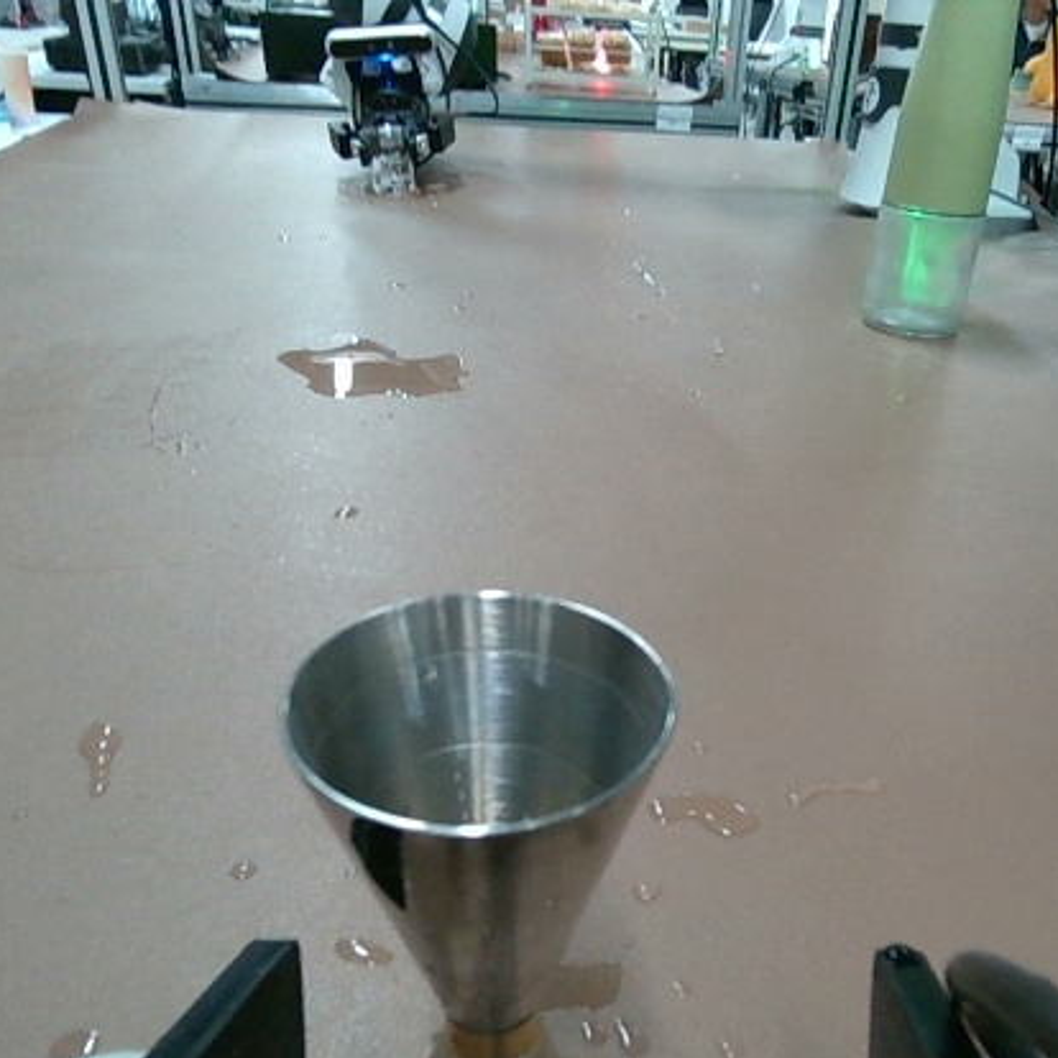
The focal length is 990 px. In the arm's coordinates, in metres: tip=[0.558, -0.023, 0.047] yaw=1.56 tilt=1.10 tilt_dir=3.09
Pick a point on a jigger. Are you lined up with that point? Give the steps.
Jigger: pixel (479, 734)
Where the gripper would land, going straight down: (587, 998)
Offset right in the picture ≈ -0.017 m
Offset up in the picture ≈ 0.011 m
Picture right, in the arm's axes = (cos(yaw), sin(yaw)) = (cos(1.56), sin(1.56)) = (0.011, 1.000)
Picture up, in the arm's axes = (-sin(yaw), cos(yaw)) = (-1.000, 0.011)
Move = offset right × picture right + offset up × picture up = -0.017 × (0.011, 1.000) + 0.011 × (-1.000, 0.011) = (-0.011, -0.017) m
Target = tip + move = (0.558, -0.023) + (-0.011, -0.017) = (0.547, -0.040) m
Length of the move = √((-0.011)² + (-0.017)²) = 0.02025 m
Lined up (within 0.02 m)? 0.02025 ≥ 0.02, so no
